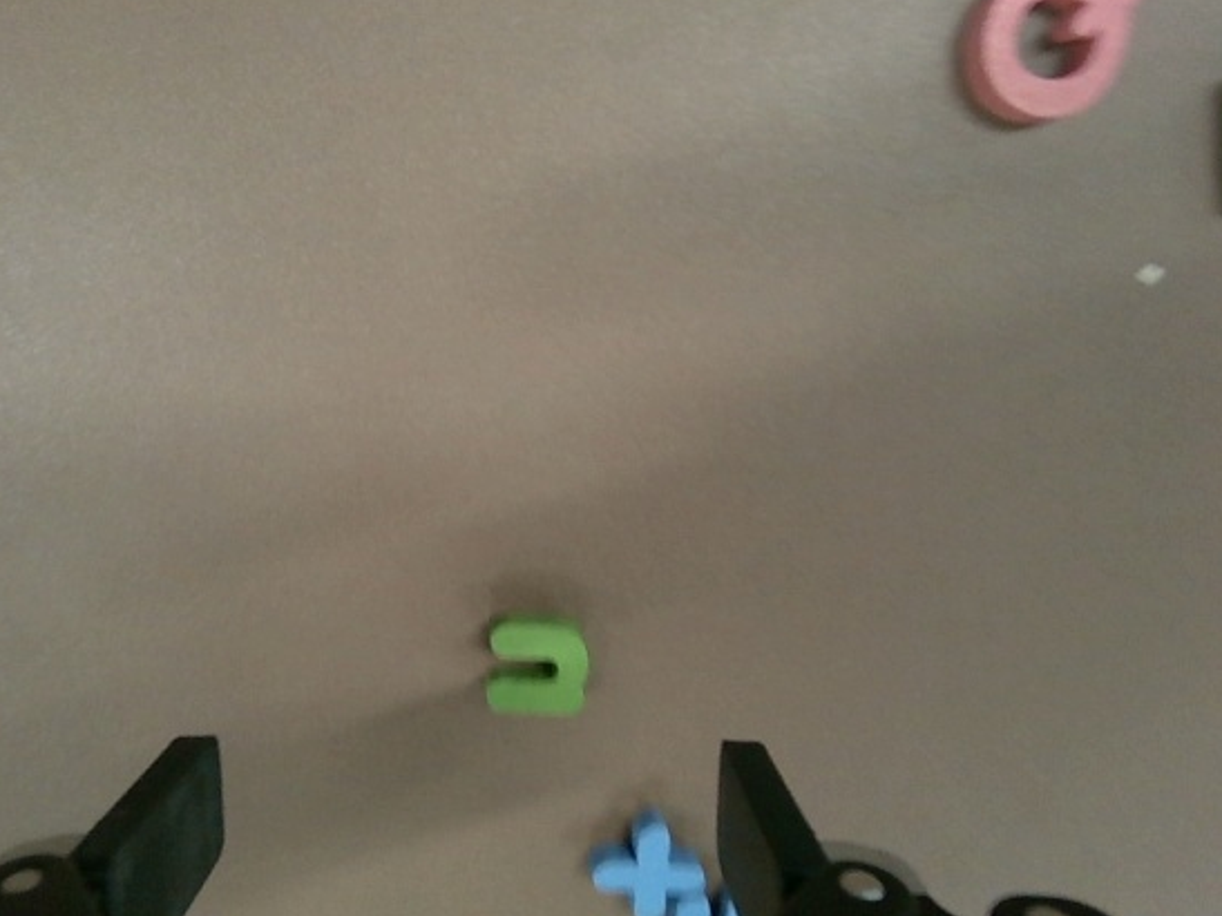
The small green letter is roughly 2.4 cm across.
